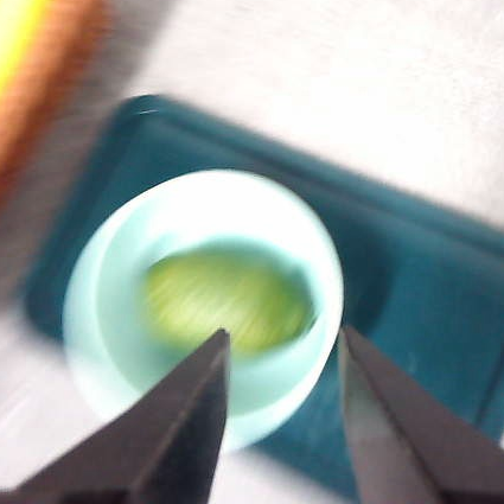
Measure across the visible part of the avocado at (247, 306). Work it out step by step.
Actual size ≈ 8.2 cm
Edge pixels: (140, 289), (312, 317)
Size in pixels = √((312 - 140)² + (317 - 289)²) = 174 px
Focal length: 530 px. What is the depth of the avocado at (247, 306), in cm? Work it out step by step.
Distance from the camera = focal length · actual size / size in pixels = 530 · 8.2 / 174 = 25.0 cm
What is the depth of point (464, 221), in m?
0.28
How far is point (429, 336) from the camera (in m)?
0.27
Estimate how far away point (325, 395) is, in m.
0.27
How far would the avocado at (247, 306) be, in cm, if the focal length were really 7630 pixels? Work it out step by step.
Distance from the camera = focal length · actual size / size in pixels = 7630 · 8.2 / 174 = 359.6 cm
